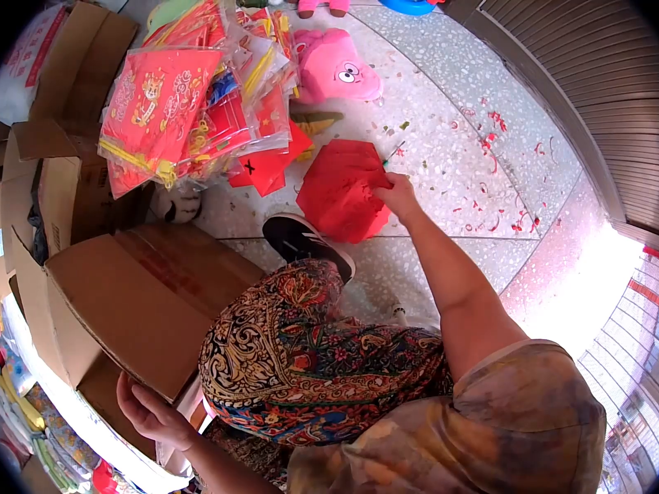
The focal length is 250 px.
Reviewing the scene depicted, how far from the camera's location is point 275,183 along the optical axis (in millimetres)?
438

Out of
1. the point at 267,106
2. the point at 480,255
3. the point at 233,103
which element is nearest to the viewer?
the point at 233,103

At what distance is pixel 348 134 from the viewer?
52.6 centimetres

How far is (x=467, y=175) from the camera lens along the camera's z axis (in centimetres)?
52.1

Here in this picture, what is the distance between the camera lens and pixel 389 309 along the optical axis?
617 mm

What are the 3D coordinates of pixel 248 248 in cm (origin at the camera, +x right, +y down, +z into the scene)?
(-20.3, 0.4, 61.0)

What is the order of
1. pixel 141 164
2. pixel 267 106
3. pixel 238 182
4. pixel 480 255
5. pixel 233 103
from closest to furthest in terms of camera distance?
1. pixel 141 164
2. pixel 233 103
3. pixel 267 106
4. pixel 238 182
5. pixel 480 255

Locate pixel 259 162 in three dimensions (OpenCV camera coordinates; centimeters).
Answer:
(-12.9, -15.6, 43.5)

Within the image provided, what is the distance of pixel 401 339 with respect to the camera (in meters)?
0.288

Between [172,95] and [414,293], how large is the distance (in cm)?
64.3

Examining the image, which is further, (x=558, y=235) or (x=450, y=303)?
(x=558, y=235)

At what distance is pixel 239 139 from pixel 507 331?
41.8 cm

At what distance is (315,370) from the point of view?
0.193 metres

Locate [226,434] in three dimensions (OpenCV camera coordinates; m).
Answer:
(-0.204, 0.357, 0.359)

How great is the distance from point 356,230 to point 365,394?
35.7 centimetres

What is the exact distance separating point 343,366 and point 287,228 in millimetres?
381

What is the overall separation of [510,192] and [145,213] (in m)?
0.999

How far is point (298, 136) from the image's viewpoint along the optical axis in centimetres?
42.1

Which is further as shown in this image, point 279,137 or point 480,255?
point 480,255

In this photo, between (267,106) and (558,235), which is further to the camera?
(558,235)

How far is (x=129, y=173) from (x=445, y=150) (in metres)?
0.636

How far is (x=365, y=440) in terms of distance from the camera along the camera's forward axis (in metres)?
0.188

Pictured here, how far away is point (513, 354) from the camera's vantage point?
133mm
